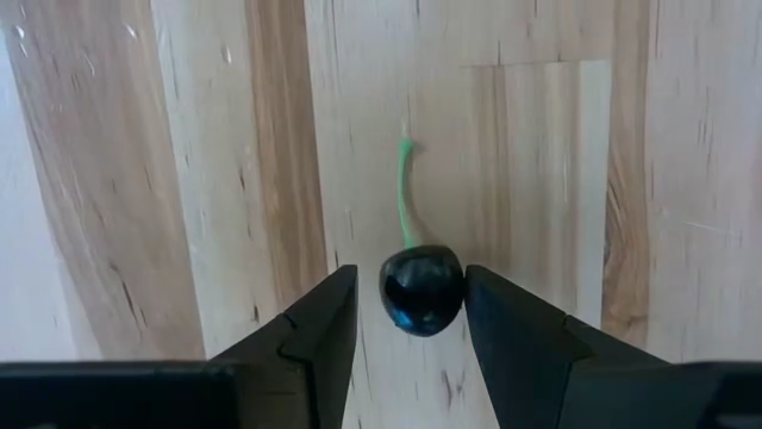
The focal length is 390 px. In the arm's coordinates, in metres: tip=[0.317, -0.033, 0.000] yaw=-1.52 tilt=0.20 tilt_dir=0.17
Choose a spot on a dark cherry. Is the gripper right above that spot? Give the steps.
Dark cherry: at (419, 290)
Where the gripper would land: (419, 285)
Offset right in the image ≈ 0.000 m
Offset up in the image ≈ 0.001 m
Image right, in the arm's axes = (cos(yaw), sin(yaw)) = (cos(-1.52), sin(-1.52)) = (0.051, -0.999)
Image up, in the arm's axes = (-sin(yaw), cos(yaw)) = (0.999, 0.051)
Move = offset right × image right + offset up × image up = 0.000 × (0.051, -0.999) + 0.001 × (0.999, 0.051) = (0.001, 0.000) m
Target = tip + move = (0.317, -0.033) + (0.001, 0.000) = (0.318, -0.033) m
Length of the move = √(0.001² + 0.000²) = 0.001 m
Lined up (within 0.02 m)? 0.001 < 0.02, so yes
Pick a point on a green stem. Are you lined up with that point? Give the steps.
Green stem: at (403, 191)
Where the gripper would land: (419, 285)
Offset right in the image ≈ -0.004 m
Offset up in the image ≈ 0.025 m
Image right, in the arm's axes = (cos(yaw), sin(yaw)) = (cos(-1.52), sin(-1.52)) = (0.051, -0.999)
Image up, in the arm's axes = (-sin(yaw), cos(yaw)) = (0.999, 0.051)
Move = offset right × image right + offset up × image up = -0.004 × (0.051, -0.999) + 0.025 × (0.999, 0.051) = (0.025, 0.005) m
Target = tip + move = (0.317, -0.033) + (0.025, 0.005) = (0.342, -0.028) m
Length of the move = √(0.025² + 0.005²) = 0.025 m
Lined up (within 0.02 m)? 0.025 ≥ 0.02, so no
